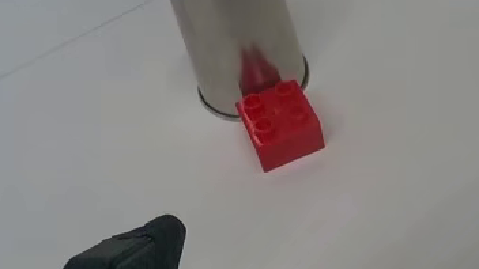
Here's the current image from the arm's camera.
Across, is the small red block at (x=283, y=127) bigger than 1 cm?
Yes
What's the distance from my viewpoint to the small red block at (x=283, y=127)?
25.4 cm
